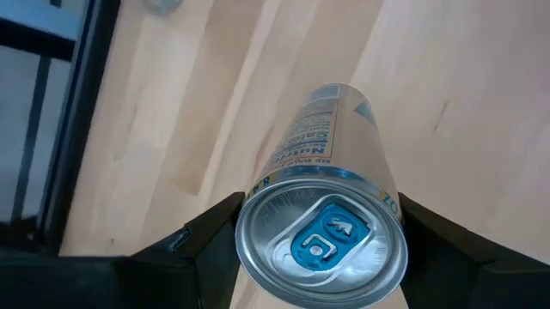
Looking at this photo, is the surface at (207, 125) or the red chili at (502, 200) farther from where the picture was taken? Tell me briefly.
There isn't a red chili in this view.
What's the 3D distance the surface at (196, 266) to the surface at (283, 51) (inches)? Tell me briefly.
They're about 8.4 in apart.
